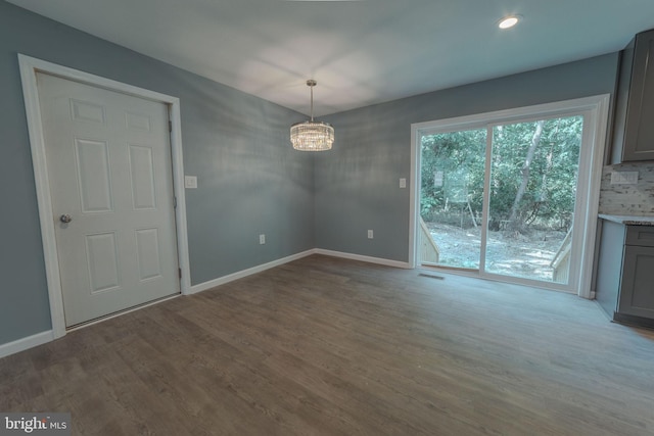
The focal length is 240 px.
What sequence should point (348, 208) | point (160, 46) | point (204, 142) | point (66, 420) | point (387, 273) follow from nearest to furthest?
1. point (66, 420)
2. point (160, 46)
3. point (204, 142)
4. point (387, 273)
5. point (348, 208)

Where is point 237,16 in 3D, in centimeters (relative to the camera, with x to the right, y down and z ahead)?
(-66, -149, 182)

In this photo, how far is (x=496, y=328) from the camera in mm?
2025

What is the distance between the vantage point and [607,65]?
233 cm

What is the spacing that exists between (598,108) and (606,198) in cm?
89

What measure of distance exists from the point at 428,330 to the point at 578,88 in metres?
2.82

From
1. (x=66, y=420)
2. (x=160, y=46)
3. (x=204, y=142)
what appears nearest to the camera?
(x=66, y=420)

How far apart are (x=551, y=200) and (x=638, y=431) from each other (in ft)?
7.38

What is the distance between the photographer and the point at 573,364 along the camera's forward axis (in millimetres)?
1608

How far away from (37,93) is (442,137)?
400cm

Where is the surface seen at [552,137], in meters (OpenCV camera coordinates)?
(2.49, -0.89, 2.70)

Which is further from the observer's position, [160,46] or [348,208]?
[348,208]

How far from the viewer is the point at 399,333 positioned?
6.49 feet

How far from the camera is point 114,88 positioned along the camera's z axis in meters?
2.15

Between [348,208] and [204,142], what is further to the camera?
[348,208]

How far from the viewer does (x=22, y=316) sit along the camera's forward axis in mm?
1787

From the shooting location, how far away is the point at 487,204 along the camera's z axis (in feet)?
9.99

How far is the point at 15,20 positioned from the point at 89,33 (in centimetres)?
40

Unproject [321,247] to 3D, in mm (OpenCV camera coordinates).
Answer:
(-103, 546, 4508)

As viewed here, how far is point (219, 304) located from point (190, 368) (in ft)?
3.03

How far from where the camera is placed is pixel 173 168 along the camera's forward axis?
2.60 meters

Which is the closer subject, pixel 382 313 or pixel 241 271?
pixel 382 313

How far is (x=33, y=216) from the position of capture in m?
1.81
